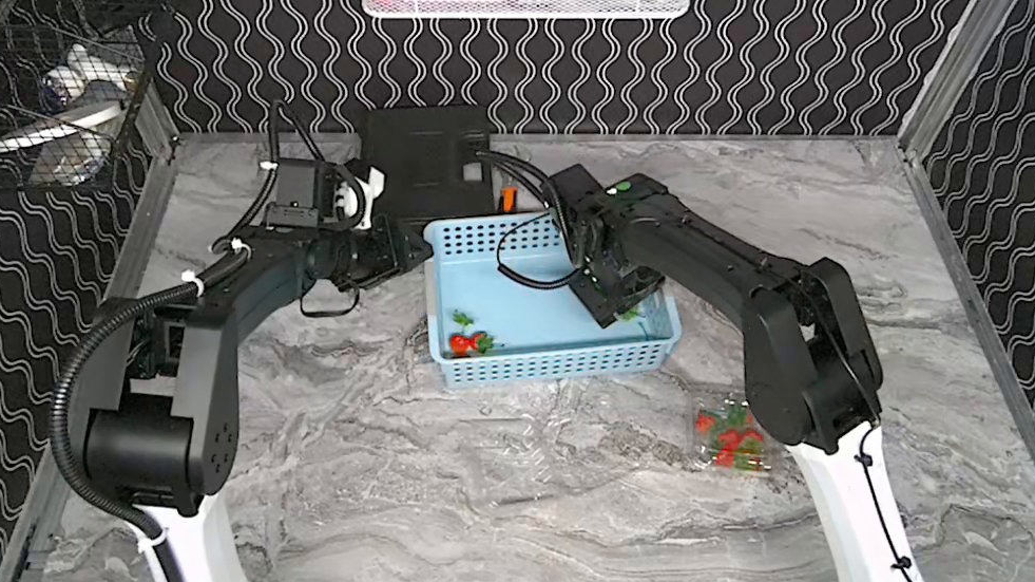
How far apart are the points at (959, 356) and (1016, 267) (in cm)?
14.8
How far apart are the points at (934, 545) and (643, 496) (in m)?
0.312
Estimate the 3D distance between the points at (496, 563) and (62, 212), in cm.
68.6
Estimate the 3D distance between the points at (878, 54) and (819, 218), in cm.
25.6
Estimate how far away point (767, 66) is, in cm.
117.0
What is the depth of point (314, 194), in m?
0.794
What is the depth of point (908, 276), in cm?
106.5
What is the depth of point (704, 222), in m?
0.717
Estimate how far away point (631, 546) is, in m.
0.850
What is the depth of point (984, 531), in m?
0.857
